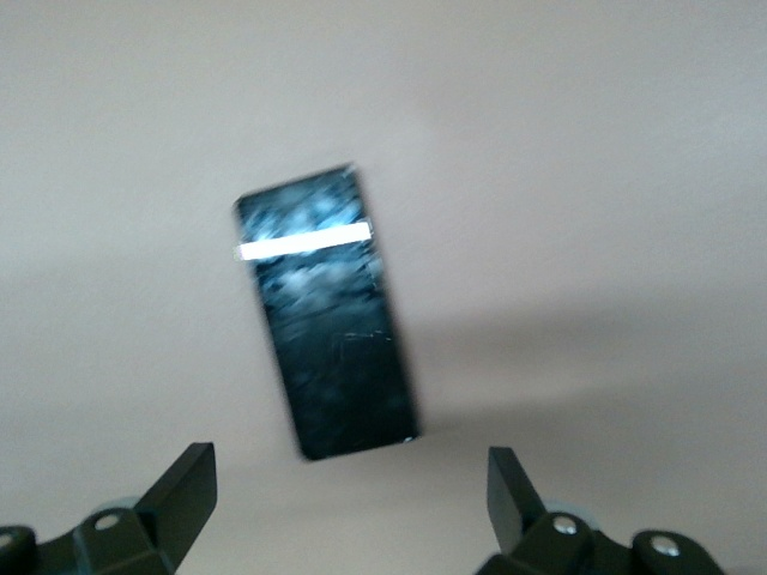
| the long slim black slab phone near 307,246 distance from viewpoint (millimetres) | 267 |
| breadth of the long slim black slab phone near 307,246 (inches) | 2.8 |
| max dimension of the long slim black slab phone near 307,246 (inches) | 6.3 |
